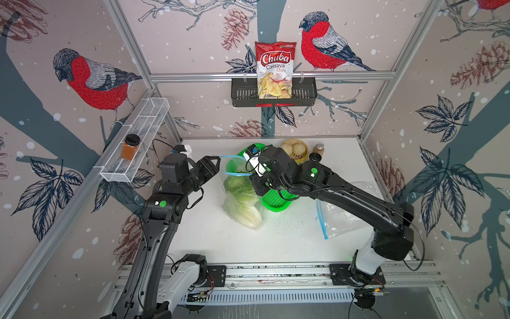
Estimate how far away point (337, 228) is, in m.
0.842
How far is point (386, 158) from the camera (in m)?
1.058
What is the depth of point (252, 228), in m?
0.839
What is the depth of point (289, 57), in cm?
86.1
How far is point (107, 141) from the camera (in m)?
0.718
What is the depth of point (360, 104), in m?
1.122
